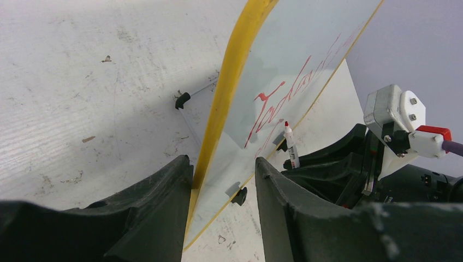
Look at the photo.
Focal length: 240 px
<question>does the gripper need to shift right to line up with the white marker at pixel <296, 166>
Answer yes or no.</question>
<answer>yes</answer>
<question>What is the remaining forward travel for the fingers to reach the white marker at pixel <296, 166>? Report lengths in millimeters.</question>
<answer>82</answer>
